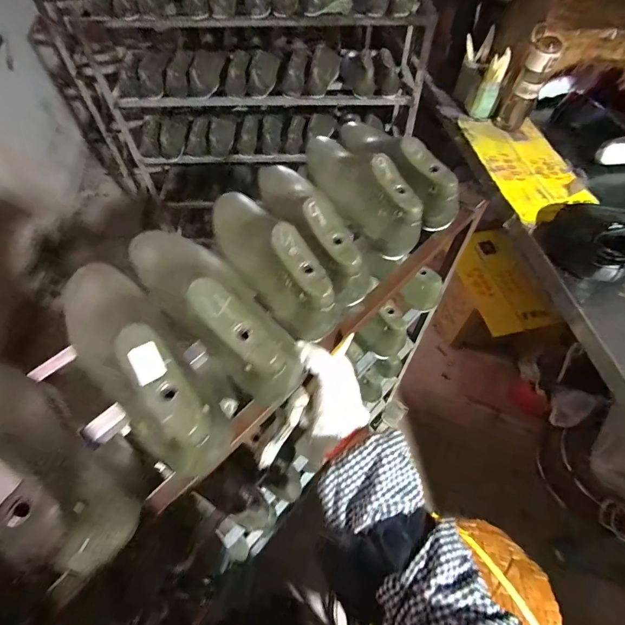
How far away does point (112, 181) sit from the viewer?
2.225 metres

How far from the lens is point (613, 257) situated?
26.85 inches

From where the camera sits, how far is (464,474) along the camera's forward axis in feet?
5.049

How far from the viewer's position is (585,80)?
1174mm

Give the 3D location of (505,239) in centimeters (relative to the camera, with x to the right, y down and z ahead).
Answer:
(70.3, -26.5, 129.5)

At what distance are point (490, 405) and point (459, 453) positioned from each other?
0.905 feet

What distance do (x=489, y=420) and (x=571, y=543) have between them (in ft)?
1.481

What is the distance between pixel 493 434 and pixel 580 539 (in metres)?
0.411

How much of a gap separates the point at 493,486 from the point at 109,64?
2169mm

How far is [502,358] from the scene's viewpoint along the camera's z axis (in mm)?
1407

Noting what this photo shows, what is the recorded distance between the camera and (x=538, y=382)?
127.8 centimetres

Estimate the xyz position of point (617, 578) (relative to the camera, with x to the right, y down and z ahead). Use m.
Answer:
(0.860, 0.750, 1.003)

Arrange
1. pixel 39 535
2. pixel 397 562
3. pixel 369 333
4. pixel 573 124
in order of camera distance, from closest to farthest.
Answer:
pixel 39 535 < pixel 397 562 < pixel 369 333 < pixel 573 124

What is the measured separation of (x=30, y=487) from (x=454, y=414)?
161.3cm

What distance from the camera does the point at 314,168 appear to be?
540mm

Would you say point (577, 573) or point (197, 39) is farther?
point (197, 39)

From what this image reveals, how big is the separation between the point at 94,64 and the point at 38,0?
1.189 feet

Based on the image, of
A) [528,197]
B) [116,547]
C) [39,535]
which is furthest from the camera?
[528,197]

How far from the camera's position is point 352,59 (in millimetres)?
1200

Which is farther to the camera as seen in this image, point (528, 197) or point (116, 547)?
point (528, 197)

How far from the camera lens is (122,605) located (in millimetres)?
454

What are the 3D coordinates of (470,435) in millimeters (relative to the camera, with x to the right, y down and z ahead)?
(682, 528, 1531)

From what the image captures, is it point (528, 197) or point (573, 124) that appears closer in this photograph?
point (528, 197)
